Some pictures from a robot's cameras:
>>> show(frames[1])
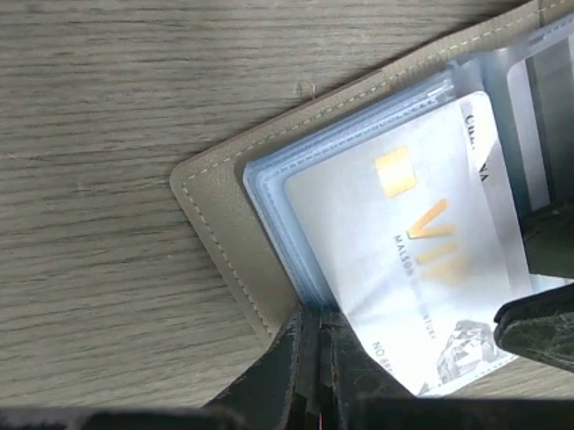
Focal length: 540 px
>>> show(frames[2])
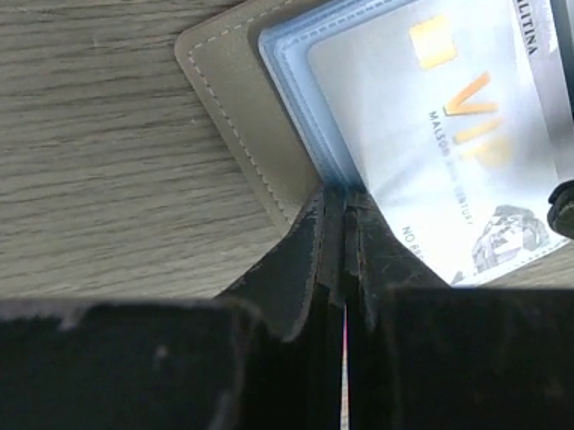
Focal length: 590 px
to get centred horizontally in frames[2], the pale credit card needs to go left.
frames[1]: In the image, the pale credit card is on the right.
